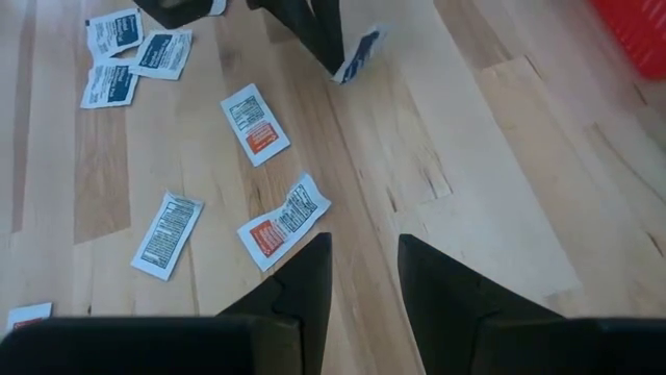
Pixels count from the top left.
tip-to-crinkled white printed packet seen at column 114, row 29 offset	Left: 0.214 m, then up: 0.085 m, then forward: 0.246 m.
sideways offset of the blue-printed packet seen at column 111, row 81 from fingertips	Left: 0.203 m.
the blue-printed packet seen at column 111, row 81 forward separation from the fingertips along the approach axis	0.207 m.
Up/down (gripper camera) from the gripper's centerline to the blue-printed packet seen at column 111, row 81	Up.
